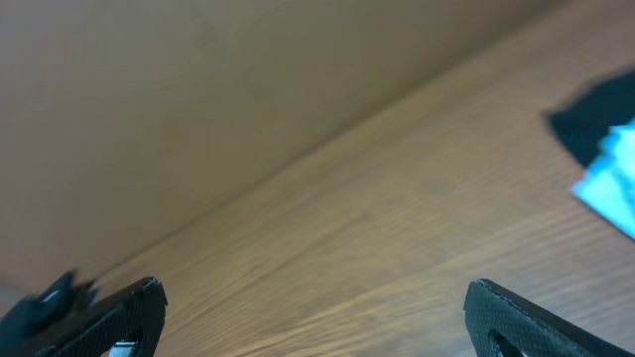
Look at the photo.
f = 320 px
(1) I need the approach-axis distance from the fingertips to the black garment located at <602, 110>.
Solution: 24.4 cm
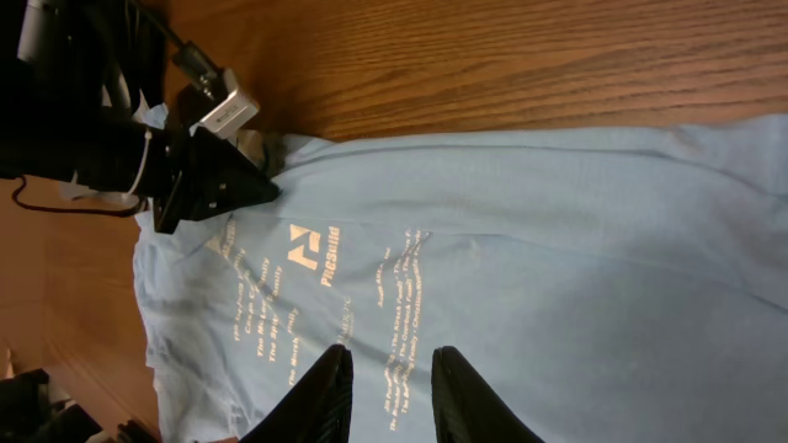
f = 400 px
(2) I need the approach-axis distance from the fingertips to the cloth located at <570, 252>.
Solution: 15.1 cm
